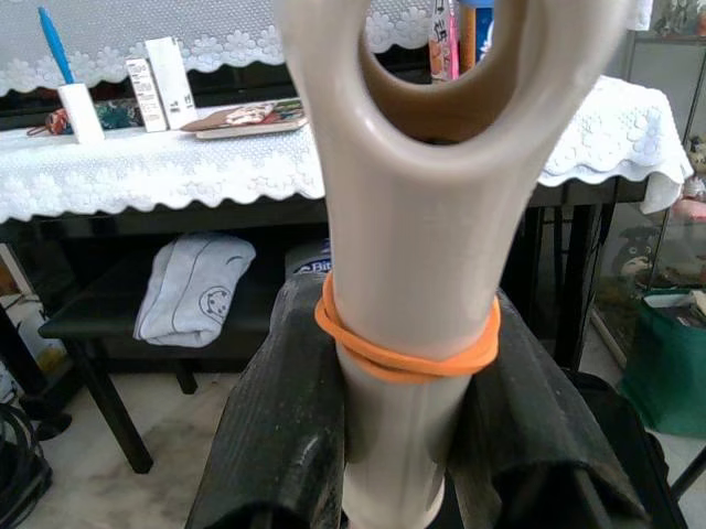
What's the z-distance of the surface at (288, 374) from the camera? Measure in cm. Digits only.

6.2

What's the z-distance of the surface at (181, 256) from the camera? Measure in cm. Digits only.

78.3

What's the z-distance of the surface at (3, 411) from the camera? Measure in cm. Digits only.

93.4

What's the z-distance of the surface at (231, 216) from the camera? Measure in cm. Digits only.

71.1

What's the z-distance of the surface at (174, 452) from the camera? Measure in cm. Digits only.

102.7

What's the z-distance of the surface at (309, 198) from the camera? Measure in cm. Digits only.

67.9

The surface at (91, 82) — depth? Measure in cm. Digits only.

89.8

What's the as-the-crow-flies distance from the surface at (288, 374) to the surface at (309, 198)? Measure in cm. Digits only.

63.0

